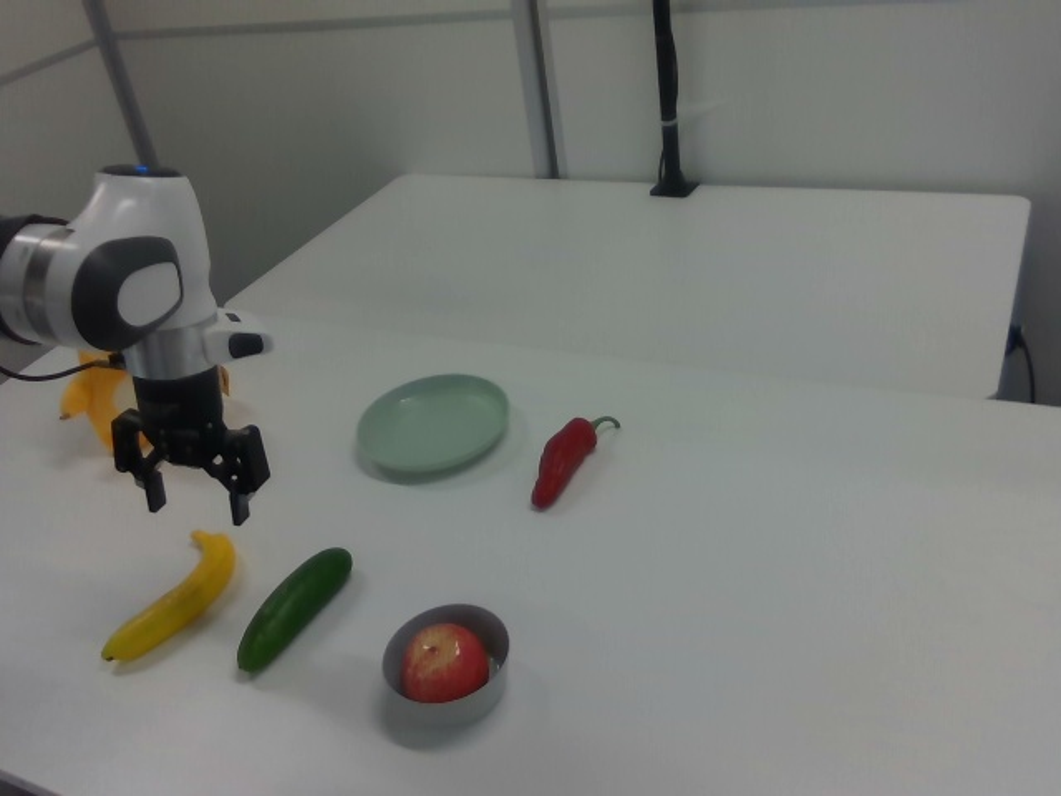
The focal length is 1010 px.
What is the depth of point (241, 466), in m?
0.951
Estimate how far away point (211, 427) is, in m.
0.943
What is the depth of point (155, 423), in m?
0.922
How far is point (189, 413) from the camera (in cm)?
92.0
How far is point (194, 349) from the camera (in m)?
0.893
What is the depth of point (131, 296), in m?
0.786
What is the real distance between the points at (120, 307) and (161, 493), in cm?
29.5
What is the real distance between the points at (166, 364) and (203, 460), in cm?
11.2
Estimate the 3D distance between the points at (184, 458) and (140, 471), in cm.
5.7
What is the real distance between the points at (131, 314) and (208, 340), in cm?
11.3
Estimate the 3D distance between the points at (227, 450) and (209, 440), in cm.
3.3
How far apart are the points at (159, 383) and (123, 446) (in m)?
0.108
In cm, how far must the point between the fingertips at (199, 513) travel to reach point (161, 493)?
4.6
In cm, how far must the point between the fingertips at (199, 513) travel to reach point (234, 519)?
4.8
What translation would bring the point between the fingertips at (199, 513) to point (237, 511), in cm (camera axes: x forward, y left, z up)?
-2.6, -4.6, 0.5
